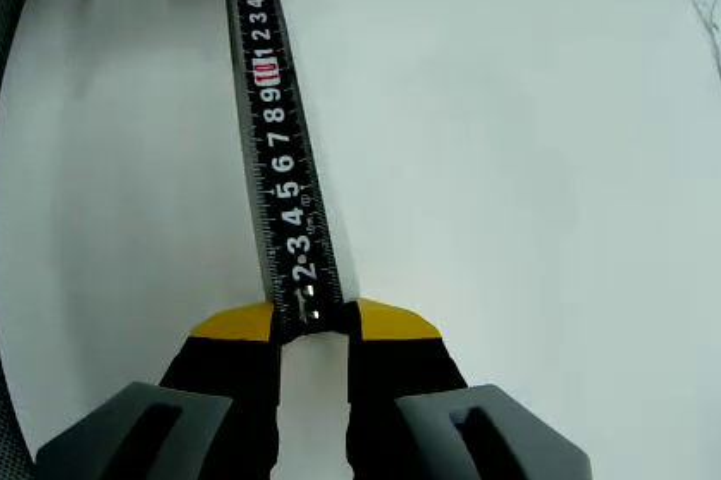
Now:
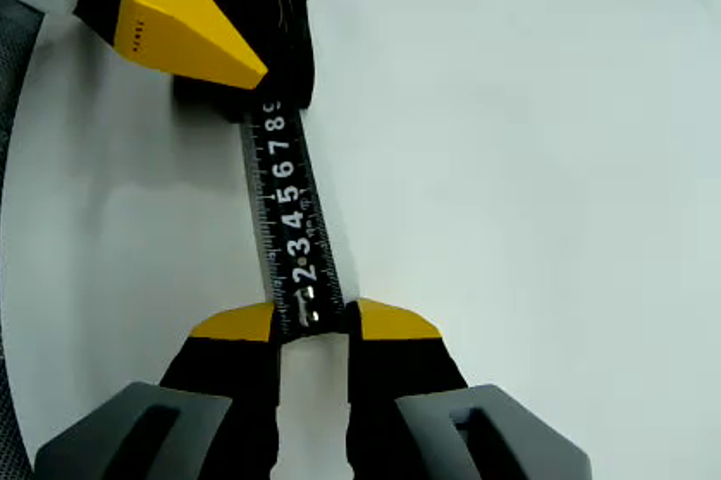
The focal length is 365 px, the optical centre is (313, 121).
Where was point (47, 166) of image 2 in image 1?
[48, 51]
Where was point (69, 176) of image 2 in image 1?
[69, 55]
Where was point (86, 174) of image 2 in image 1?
[85, 51]
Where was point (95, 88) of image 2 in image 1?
out of view
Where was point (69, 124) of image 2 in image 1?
[72, 15]
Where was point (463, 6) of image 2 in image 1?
out of view
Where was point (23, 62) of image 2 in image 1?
out of view
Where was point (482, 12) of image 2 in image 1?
out of view
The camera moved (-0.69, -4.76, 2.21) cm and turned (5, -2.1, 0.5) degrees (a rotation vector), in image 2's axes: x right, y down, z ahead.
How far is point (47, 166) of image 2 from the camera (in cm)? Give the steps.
In image 1: (48, 51)
Lens distortion: too large to triangulate
Estimated depth ≈ 15.5 cm
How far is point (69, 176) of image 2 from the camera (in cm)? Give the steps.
In image 1: (69, 55)
Lens distortion: too large to triangulate
Estimated depth ≈ 15.1 cm
